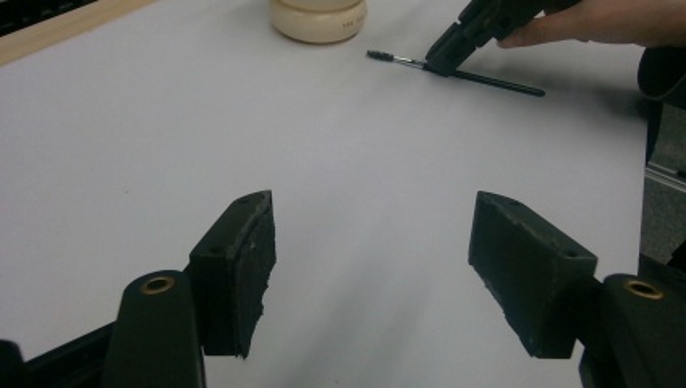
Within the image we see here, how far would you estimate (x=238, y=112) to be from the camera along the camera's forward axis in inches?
11.22

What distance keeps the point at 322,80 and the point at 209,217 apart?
0.541ft

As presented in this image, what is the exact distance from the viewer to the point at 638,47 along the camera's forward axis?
15.35 inches

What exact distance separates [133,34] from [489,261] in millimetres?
394

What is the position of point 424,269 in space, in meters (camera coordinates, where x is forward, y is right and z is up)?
(0.212, 0.049, -0.045)

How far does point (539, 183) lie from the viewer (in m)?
0.259

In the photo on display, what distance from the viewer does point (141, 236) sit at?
0.698 ft

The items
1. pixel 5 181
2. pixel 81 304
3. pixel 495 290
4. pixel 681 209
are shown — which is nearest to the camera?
pixel 495 290

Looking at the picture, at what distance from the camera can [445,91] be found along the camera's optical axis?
319 mm

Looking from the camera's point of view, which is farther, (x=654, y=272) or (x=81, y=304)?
(x=654, y=272)

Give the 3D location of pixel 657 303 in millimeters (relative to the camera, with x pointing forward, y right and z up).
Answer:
(61, 55, -19)

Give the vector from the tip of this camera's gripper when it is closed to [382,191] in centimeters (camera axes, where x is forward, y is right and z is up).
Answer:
(13.2, 1.8, 0.9)

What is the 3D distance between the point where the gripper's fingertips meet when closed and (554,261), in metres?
0.055

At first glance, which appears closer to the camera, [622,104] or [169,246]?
[169,246]

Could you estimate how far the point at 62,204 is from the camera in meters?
0.223

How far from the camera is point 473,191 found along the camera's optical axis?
0.250 metres

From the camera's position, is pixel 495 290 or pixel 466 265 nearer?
pixel 495 290

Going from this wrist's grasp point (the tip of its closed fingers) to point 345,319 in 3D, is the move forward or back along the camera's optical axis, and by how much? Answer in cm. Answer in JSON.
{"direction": "forward", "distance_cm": 7.7}

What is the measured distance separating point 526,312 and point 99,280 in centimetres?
21.3

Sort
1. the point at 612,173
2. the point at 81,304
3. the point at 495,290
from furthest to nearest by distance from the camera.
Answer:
1. the point at 612,173
2. the point at 81,304
3. the point at 495,290

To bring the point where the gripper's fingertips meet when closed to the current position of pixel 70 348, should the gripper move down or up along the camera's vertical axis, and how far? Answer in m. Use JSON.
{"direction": "down", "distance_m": 0.019}

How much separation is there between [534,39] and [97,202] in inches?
13.67

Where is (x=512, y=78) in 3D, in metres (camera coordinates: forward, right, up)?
(0.338, 0.163, 0.112)

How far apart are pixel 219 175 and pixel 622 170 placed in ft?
1.004

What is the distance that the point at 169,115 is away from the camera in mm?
278

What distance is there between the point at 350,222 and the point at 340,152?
62 mm

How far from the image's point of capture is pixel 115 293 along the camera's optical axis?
7.51 inches
